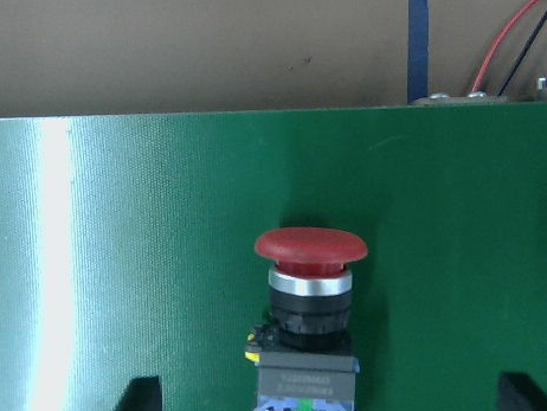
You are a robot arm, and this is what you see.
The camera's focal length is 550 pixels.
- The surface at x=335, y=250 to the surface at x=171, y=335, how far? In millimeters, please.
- 76 mm
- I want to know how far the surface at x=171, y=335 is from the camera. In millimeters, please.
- 219 mm
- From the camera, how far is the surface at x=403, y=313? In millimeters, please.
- 213 mm
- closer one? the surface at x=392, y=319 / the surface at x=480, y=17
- The surface at x=392, y=319
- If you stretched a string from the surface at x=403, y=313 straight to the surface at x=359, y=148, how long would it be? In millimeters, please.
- 66 mm
